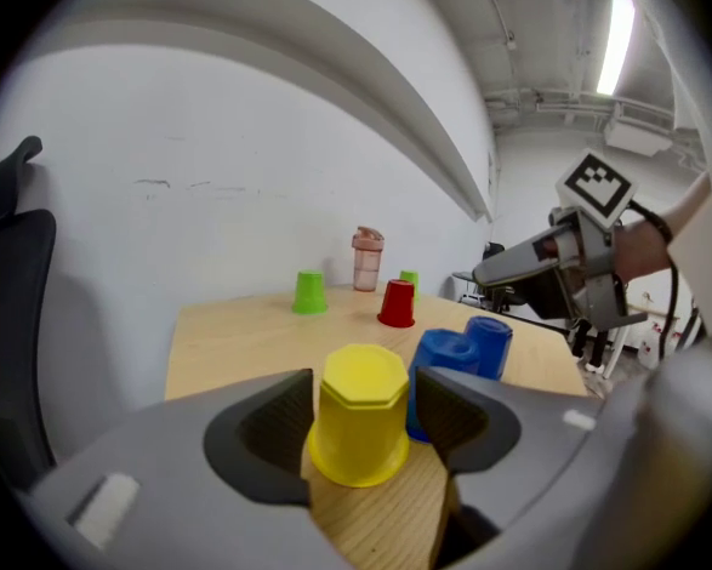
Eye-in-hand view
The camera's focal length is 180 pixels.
**Question:** distance camera the spot at (454, 326)
**Answer:** around 327 mm

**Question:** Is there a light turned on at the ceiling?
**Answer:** Yes, a bright light is on.

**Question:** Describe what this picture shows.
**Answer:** A gripper is positioned around an upside-down yellow cup at a wooden table, with blue, red and green cups and a pink bottle further back and another gripper on the right.

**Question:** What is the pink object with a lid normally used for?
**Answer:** It is normally used for holding and carrying drinks.

**Question:** Judge whether the yellow cup at (360, 412) lies more than 160 mm away from the camera. Answer yes or no.
**Answer:** no

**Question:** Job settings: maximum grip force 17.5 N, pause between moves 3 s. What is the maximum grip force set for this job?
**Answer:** The maximum grip force is 17.5 N.

**Question:** Looking at this photo, is the spot at (465, 222) or the spot at (308, 150) farther from where the picture was taken?
**Answer:** the spot at (465, 222)

